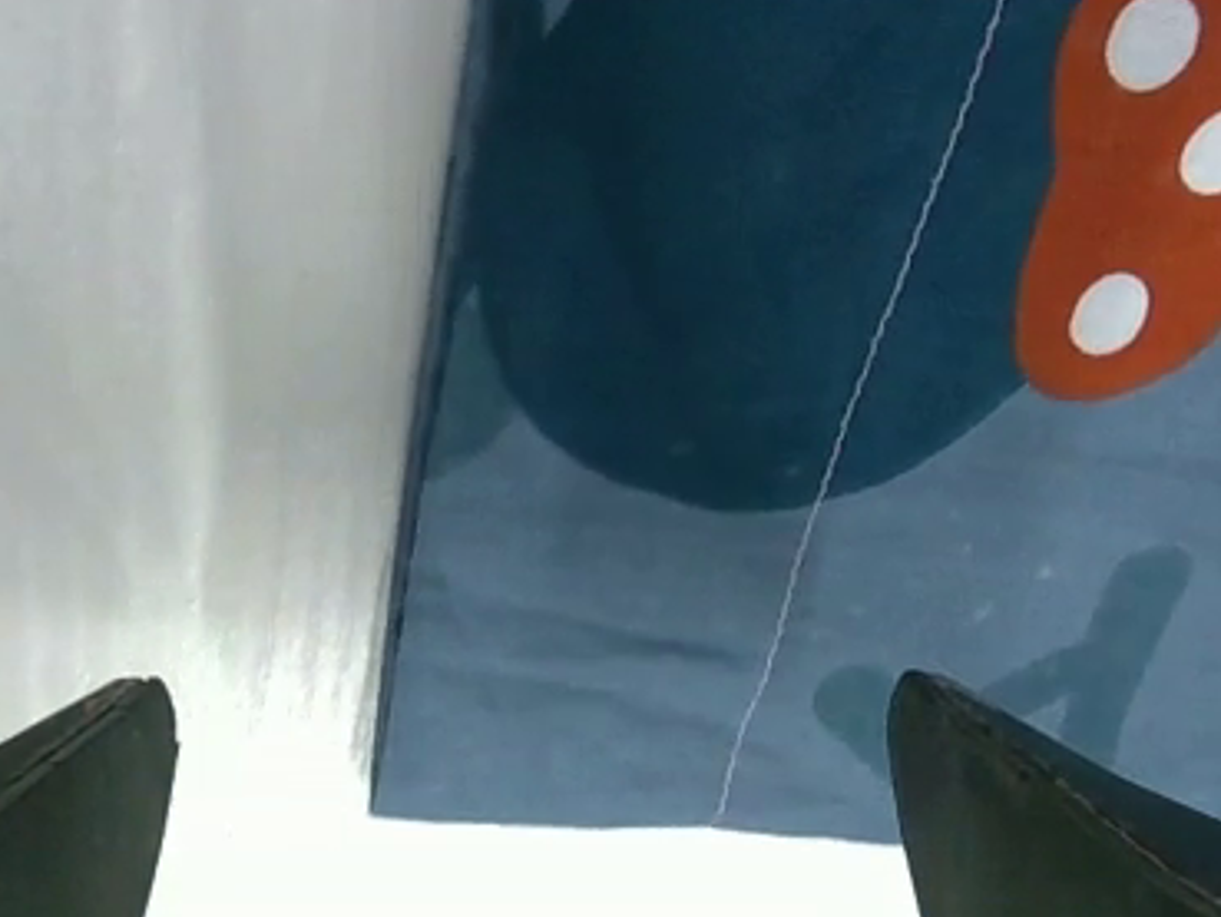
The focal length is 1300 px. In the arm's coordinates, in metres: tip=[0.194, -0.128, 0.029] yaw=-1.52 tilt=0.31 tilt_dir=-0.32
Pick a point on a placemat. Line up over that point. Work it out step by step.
Placemat: pixel (931, 402)
Spot straight below the gripper: (510, 615)
Offset right in the image ≈ 0.049 m
Offset up in the image ≈ 0.028 m
Image right, in the arm's axes = (cos(yaw), sin(yaw)) = (cos(-1.52), sin(-1.52)) = (0.051, -0.999)
Image up, in the arm's axes = (-sin(yaw), cos(yaw)) = (0.999, 0.051)
Move = offset right * image right + offset up * image up = 0.049 * (0.051, -0.999) + 0.028 * (0.999, 0.051) = (0.030, -0.048) m
Goal = tip + move = (0.194, -0.128) + (0.030, -0.048) = (0.224, -0.176) m
Length of the move = sqrt(0.030^2 + (-0.048)^2) = 0.057 m
Lined up before moving (within 0.02 m)? 0.057 >= 0.02, so no
